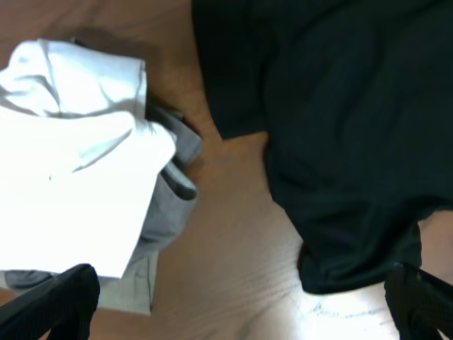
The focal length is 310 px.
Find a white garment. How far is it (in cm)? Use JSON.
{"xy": [55, 155], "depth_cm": 27.5}
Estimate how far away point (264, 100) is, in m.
0.386
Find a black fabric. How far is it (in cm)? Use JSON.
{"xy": [388, 88], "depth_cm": 37.7}
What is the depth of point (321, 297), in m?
0.377
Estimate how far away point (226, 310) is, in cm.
38.5
